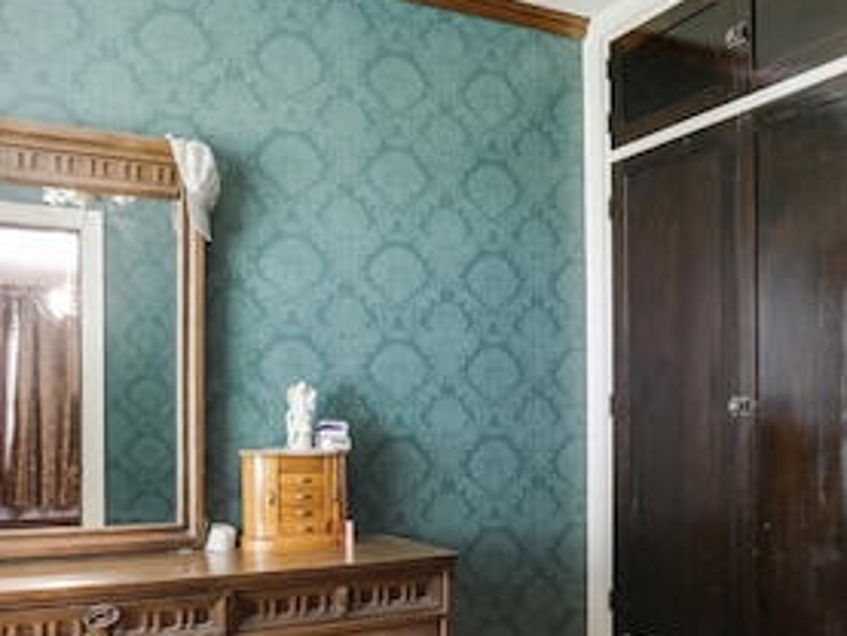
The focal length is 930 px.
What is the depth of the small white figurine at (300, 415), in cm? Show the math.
Edge pixels: (302, 381), (299, 451)
True size ≈ 22.5 cm
Apparent size = √((302 - 299)² + (451 - 381)²) = 70 px
Distance = focal length · true size / apparent size = 930 · 22.5 / 70 = 298.9 cm
